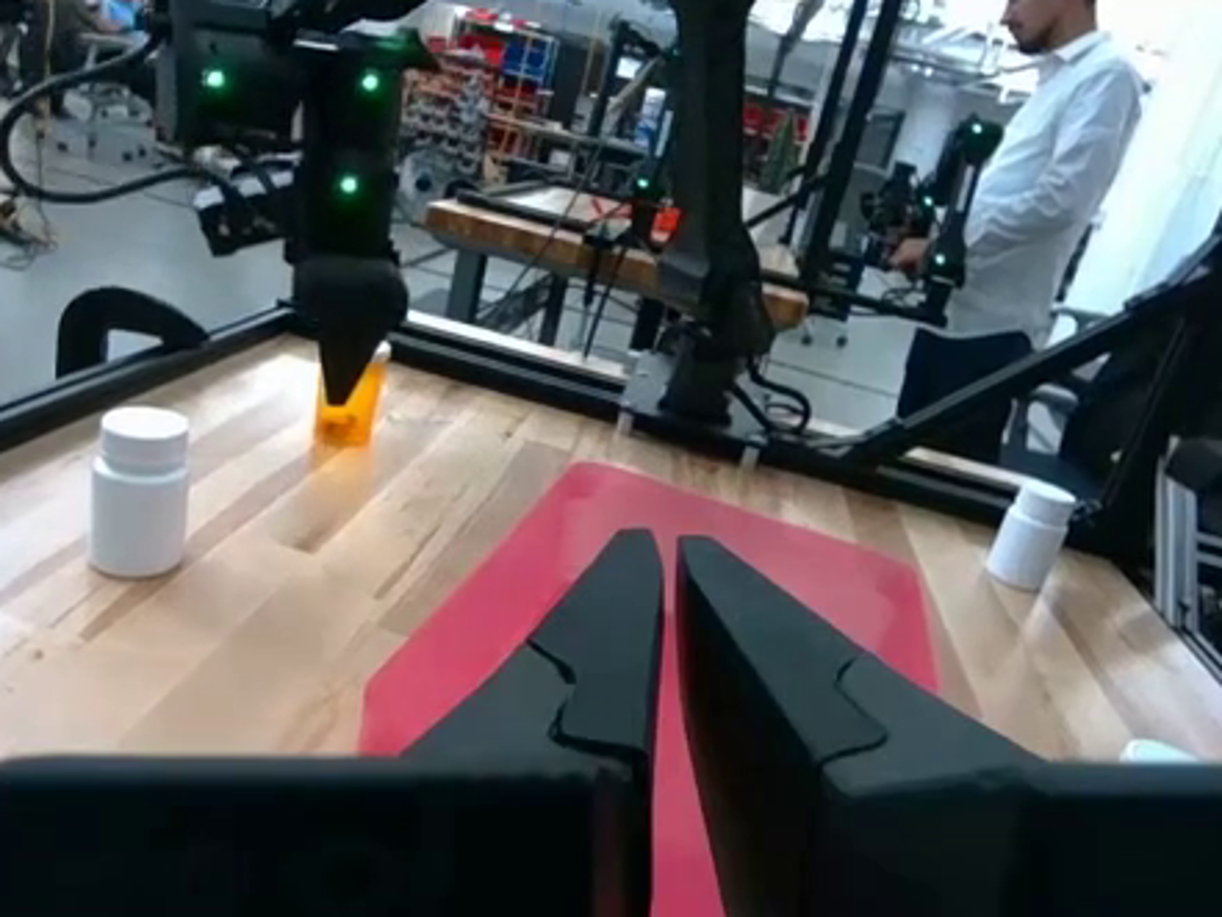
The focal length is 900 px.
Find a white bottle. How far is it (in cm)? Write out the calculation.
Location: (139, 461)
Edge pixels: (138, 408), (138, 577)
Span in pixels = 577 - 408 = 169 px
True span ≈ 7.8 cm
Distance = focal length * true span / span in pixels = 900 * 7.8 / 169 = 41.5 cm
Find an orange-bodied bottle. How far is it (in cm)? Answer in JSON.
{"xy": [344, 419], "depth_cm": 60.1}
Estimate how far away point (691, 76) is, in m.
0.64
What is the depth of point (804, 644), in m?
0.08
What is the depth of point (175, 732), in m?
0.33
